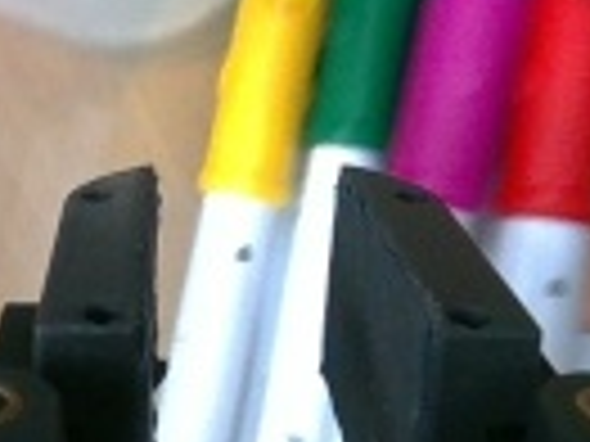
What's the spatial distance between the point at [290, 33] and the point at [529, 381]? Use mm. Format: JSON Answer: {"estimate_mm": 118}
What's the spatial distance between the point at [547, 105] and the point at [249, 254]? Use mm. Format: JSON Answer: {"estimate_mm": 57}
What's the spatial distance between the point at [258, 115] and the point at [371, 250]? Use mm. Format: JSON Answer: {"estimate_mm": 94}
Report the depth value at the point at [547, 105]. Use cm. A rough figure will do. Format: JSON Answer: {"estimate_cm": 17}
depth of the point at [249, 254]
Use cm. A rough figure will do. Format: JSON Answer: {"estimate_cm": 18}
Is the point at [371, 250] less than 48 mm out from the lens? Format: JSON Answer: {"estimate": false}
